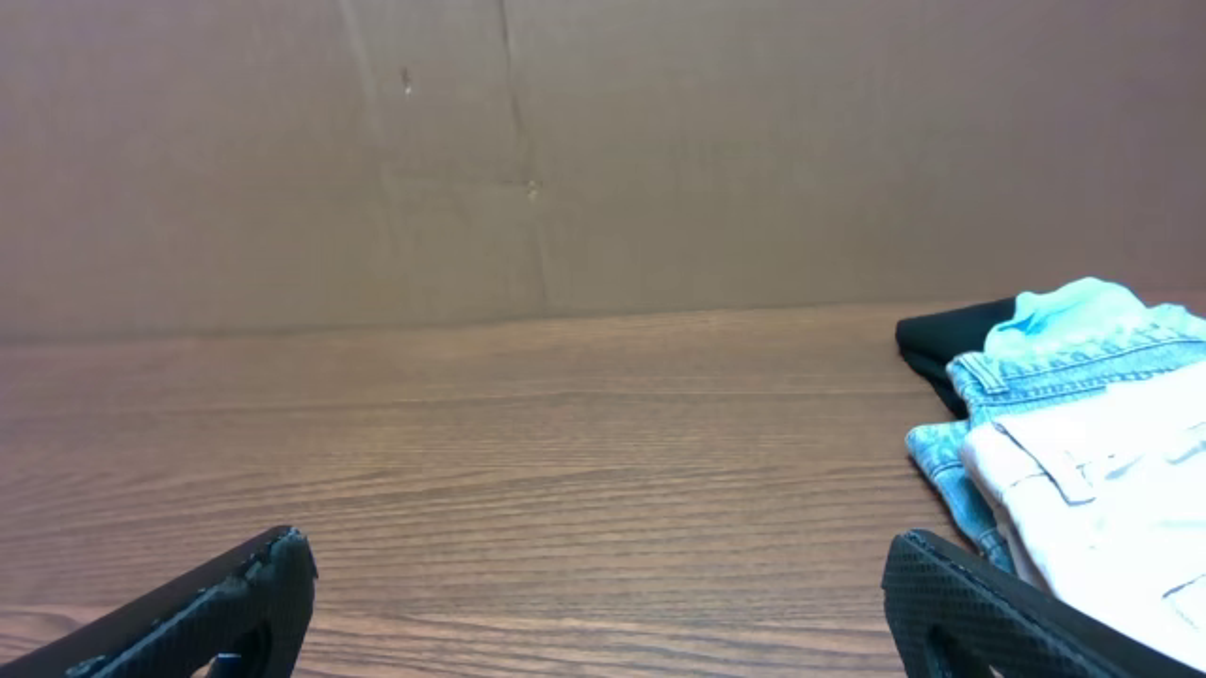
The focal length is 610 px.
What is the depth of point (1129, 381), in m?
0.346
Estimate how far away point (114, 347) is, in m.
0.702
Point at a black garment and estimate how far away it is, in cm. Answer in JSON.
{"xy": [939, 336], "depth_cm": 46.3}
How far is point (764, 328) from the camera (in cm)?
57.6
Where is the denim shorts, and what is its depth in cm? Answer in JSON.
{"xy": [1014, 383], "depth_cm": 36.8}
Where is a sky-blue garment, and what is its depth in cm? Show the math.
Location: (1086, 307)
Edge pixels: (994, 328), (1134, 295)
Span in the image = √((1134 - 994)² + (328 - 295)²) = 144 px
Actual span ≈ 10.6 cm
Distance = focal length · actual span / span in the image = 610 · 10.6 / 144 = 44.9 cm
